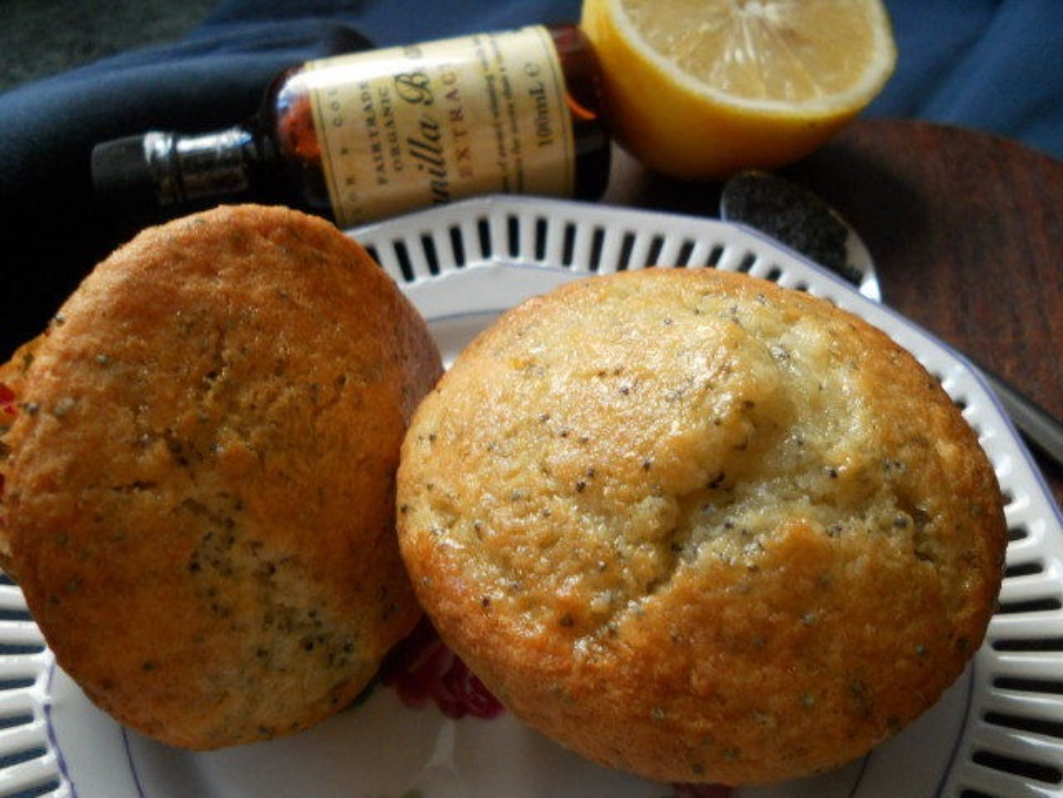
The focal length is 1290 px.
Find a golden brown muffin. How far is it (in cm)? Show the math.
Position in the image: (698, 524)
Opposite edges: (404, 454), (992, 599)
Size in pixels = √((992 - 404)² + (599 - 454)²) = 606 px
Real size ≈ 9.0 cm
Distance from the camera = focal length · real size / size in pixels = 1290 · 9.0 / 606 = 19.2 cm
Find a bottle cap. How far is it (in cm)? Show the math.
Position in the image: (130, 182)
Opposite edges: (118, 138), (142, 226)
Size in pixels = √((142 - 118)² + (226 - 138)²) = 91 px
Real size ≈ 1.9 cm
Distance from the camera = focal length · real size / size in pixels = 1290 · 1.9 / 91 = 26.9 cm
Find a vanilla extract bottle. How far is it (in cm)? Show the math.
Position in the image: (386, 135)
Opposite edges: (97, 180), (600, 100)
Size in pixels = √((600 - 97)² + (180 - 100)²) = 509 px
Real size ≈ 11.1 cm
Distance from the camera = focal length · real size / size in pixels = 1290 · 11.1 / 509 = 28.1 cm
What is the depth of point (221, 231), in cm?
20.6
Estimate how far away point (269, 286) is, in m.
0.21
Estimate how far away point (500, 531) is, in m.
0.20
